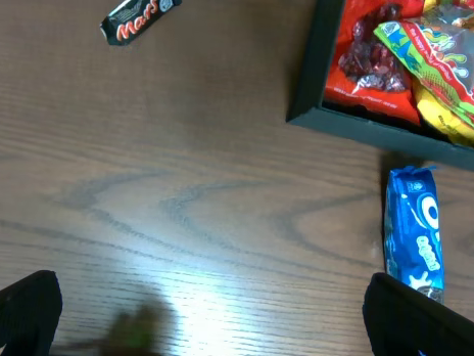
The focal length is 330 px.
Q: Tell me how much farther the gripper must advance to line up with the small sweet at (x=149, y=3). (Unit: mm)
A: 271 mm
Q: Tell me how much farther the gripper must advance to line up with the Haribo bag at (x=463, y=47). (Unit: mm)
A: 200 mm
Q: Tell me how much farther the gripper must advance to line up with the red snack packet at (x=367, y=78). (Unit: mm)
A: 231 mm
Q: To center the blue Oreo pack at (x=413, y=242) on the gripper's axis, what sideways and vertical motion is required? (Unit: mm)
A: right 187 mm and down 119 mm
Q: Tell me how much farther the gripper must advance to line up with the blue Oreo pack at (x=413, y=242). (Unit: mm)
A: 173 mm
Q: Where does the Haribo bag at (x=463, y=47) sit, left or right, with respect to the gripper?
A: right
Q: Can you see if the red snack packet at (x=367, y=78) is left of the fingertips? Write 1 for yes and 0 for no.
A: 0
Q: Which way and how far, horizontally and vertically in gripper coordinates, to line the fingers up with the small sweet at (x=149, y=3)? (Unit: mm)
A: left 56 mm and up 78 mm
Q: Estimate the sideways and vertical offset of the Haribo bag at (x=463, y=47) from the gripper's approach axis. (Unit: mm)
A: right 196 mm and up 47 mm
